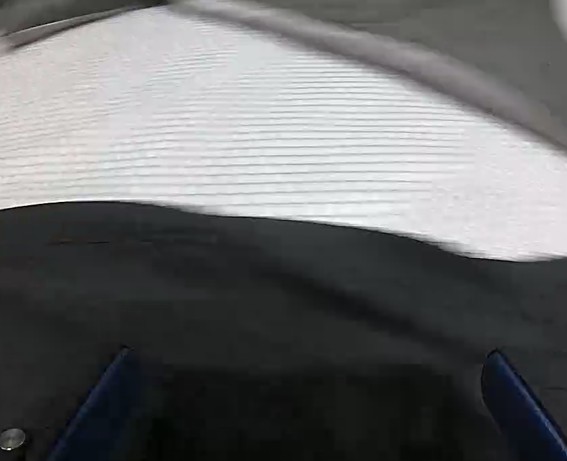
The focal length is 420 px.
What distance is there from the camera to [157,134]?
0.989 ft

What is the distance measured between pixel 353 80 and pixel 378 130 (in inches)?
2.91

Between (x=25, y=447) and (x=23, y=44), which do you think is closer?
(x=25, y=447)

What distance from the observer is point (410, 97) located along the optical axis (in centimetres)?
35.5

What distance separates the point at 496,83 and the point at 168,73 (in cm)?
32.1

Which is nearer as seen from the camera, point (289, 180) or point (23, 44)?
point (289, 180)

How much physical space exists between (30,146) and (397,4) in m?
0.404

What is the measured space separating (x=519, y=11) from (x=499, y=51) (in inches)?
5.42

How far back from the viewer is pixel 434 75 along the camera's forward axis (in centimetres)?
36.6

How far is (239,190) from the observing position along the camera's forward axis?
0.887 feet

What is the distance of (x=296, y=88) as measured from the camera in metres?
0.346

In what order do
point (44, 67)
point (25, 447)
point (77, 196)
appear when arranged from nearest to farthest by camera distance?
point (25, 447) < point (77, 196) < point (44, 67)

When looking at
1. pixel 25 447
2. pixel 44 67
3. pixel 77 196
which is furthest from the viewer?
pixel 44 67

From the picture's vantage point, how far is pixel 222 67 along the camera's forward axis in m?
0.362

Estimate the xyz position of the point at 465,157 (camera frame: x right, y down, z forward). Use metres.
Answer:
(0.147, -0.060, 0.310)

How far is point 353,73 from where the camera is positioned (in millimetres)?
370

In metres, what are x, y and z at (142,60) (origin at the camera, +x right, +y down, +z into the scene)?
(-0.140, -0.167, 0.367)

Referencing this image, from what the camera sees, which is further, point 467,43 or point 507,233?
point 467,43

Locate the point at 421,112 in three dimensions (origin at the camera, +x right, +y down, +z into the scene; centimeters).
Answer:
(12.1, -10.5, 34.1)

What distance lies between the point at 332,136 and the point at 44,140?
236 mm

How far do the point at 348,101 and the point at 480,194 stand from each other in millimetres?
136

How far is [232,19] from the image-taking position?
406 mm

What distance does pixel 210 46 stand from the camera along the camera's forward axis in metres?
0.384
